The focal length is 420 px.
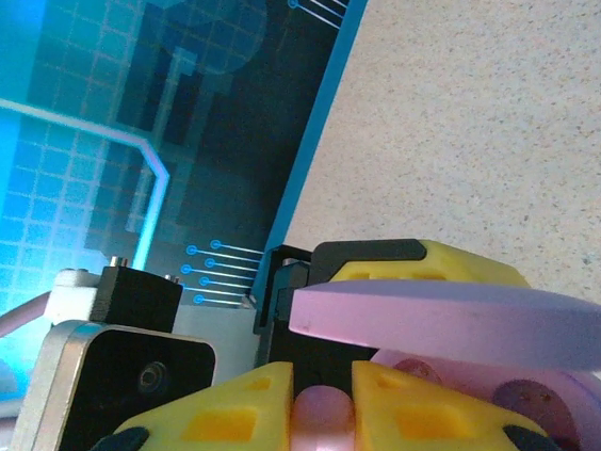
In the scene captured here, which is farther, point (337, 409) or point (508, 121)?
point (508, 121)

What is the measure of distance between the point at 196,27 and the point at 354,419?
66.7cm

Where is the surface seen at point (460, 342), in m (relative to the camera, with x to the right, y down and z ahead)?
(0.025, 0.019, 0.065)

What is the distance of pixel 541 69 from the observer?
1.256ft

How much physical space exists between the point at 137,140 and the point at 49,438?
586 millimetres

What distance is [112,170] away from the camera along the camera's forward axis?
64.5 cm

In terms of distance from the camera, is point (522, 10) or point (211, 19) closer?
point (522, 10)

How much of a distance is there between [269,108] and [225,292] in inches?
13.72

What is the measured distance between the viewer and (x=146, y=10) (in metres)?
0.598

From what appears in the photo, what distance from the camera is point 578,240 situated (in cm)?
32.6

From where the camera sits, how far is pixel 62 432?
12.2 centimetres

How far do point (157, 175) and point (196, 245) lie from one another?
14.1cm

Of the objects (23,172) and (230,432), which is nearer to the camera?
(230,432)

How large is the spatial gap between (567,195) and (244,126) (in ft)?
1.679

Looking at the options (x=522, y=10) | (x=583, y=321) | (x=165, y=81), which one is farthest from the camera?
(x=165, y=81)

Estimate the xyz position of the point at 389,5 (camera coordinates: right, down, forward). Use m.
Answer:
(0.130, -0.322, 0.605)

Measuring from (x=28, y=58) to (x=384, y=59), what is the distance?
47.8cm

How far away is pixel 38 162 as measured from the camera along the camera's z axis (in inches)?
23.60

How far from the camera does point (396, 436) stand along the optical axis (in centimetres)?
6.0

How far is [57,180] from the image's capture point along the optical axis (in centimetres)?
61.6

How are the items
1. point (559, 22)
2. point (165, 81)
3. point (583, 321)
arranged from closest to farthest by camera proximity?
point (583, 321) → point (559, 22) → point (165, 81)

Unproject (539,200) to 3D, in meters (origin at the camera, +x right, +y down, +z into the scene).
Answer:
(0.212, -0.022, 0.360)

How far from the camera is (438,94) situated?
1.604 feet
